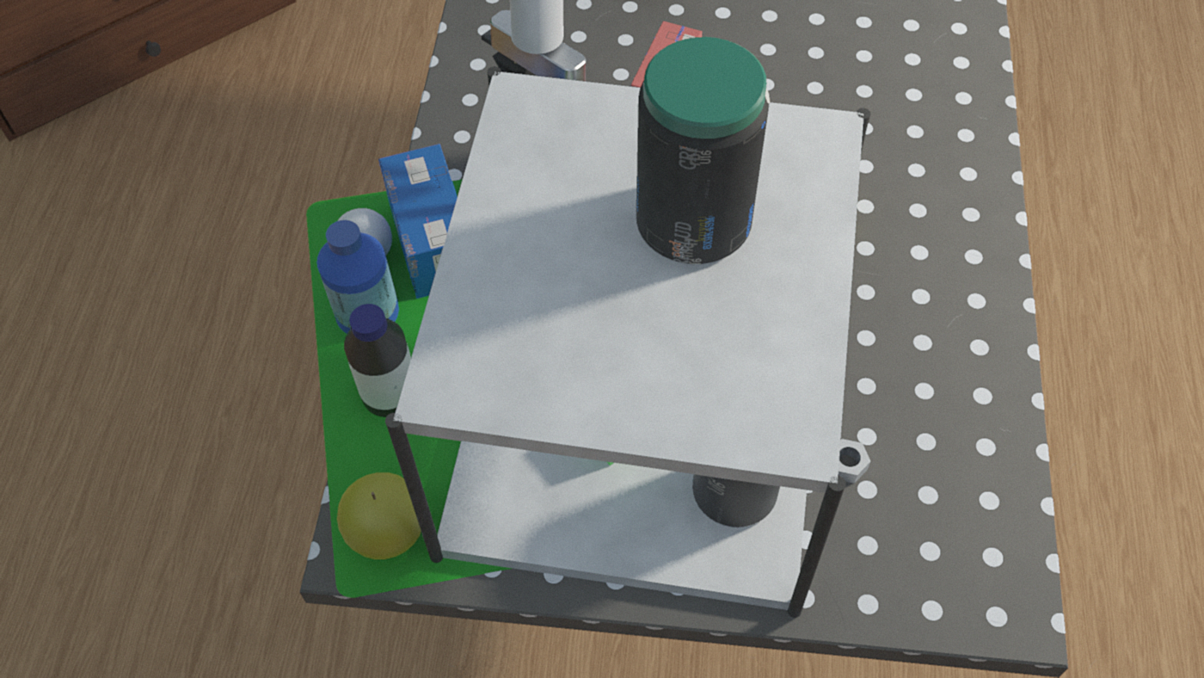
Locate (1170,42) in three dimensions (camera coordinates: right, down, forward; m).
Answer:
(1.101, -0.574, 2.430)

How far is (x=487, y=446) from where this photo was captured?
1.113 meters

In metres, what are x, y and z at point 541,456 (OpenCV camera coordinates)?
(-0.054, 0.104, 1.107)

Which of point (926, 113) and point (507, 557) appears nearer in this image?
point (507, 557)

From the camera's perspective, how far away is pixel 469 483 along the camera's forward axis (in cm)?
109.4

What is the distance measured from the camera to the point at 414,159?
1.222 metres

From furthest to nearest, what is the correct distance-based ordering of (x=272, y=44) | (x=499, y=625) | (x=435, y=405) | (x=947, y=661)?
(x=272, y=44), (x=499, y=625), (x=947, y=661), (x=435, y=405)

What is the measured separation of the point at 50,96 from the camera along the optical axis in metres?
2.302

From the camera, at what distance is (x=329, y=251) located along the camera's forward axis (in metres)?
1.118

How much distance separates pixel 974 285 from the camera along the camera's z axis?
122.1cm

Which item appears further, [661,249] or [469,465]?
[469,465]

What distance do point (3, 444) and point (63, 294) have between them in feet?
0.947

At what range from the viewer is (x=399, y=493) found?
1040 mm

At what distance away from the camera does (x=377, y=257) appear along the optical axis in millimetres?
1132

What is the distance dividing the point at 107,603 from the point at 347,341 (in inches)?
39.13

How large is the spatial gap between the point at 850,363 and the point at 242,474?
112.8cm

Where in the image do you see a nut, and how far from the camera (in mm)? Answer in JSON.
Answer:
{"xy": [859, 457], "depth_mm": 1109}

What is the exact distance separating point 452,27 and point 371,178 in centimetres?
89.2
